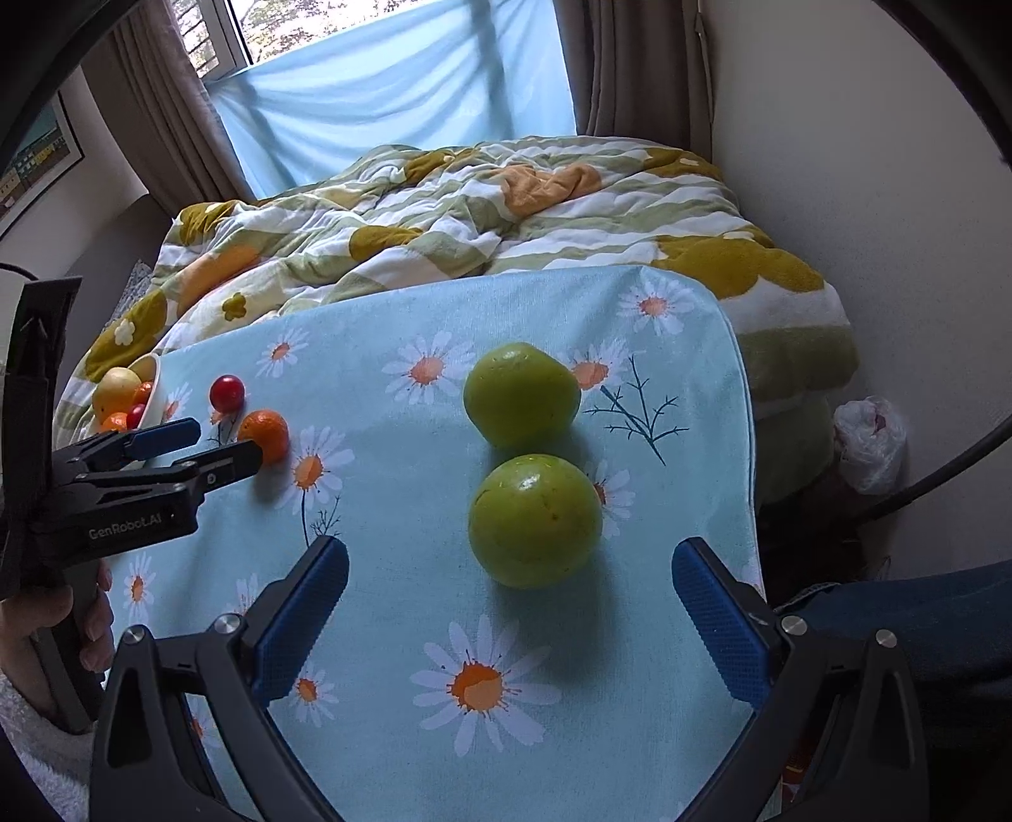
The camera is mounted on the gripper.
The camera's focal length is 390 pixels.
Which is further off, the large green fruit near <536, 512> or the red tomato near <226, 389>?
red tomato
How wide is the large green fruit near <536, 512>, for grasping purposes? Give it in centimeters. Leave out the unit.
5.0
